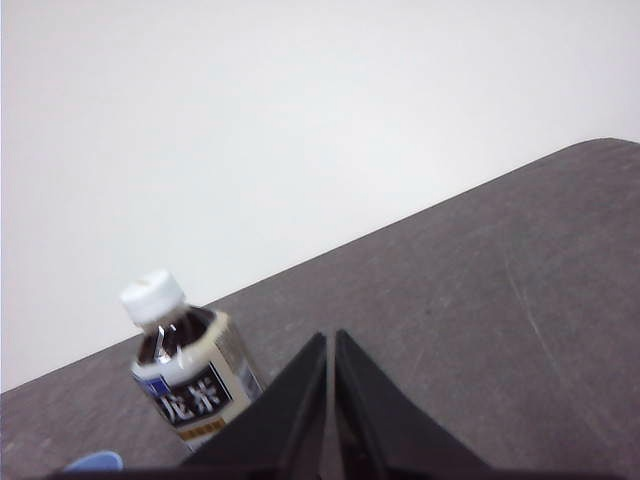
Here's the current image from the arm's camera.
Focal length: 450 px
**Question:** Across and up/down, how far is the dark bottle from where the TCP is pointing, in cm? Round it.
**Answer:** Left: 7cm, then down: 8cm

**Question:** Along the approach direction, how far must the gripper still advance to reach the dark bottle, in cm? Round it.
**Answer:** 8cm

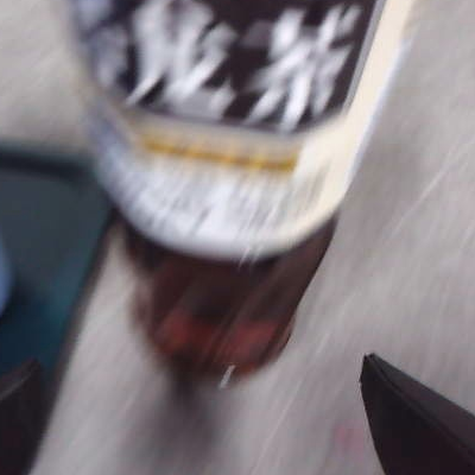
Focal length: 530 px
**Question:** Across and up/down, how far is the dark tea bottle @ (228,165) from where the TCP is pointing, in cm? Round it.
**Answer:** Right: 0cm, then up: 5cm

